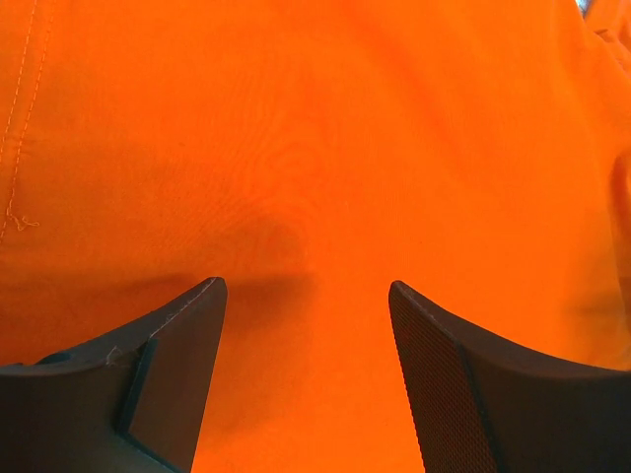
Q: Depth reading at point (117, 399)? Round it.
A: 7 cm
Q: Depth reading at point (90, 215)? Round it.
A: 16 cm
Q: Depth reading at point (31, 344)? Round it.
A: 15 cm
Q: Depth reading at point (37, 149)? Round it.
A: 15 cm
